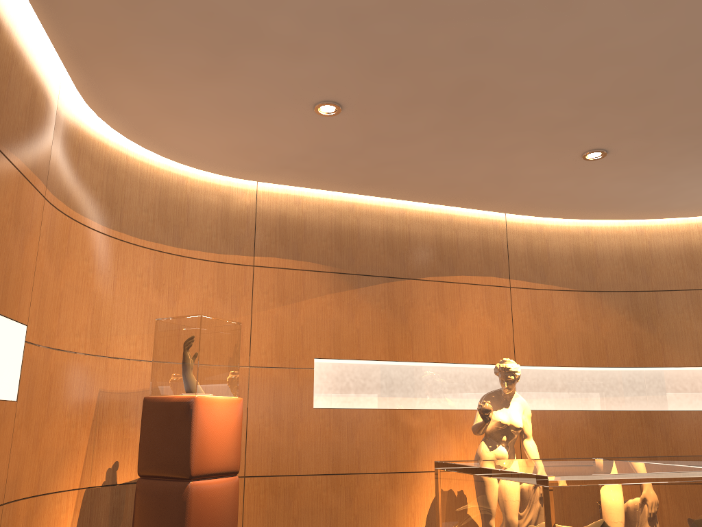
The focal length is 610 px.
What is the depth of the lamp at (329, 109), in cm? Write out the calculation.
Edge pixels: (314, 108), (341, 108)
Real size ≈ 17.7 cm
Apparent size = 341 - 314 = 27 px
Depth = focal length · real size / apparent size = 610 · 17.7 / 27 = 399.9 cm
